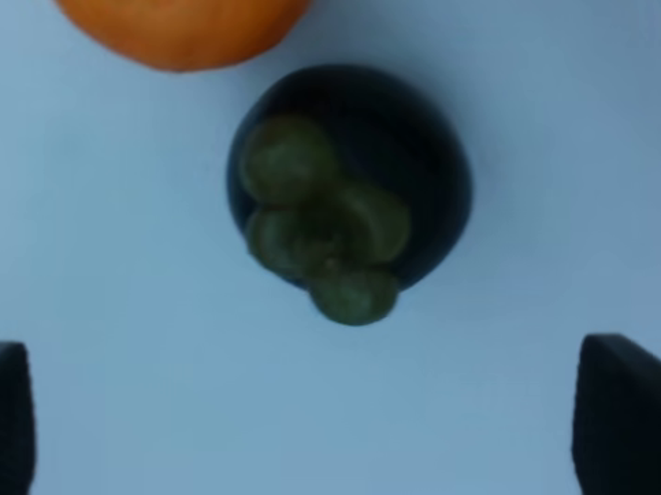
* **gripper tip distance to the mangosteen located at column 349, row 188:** 0.07 meters
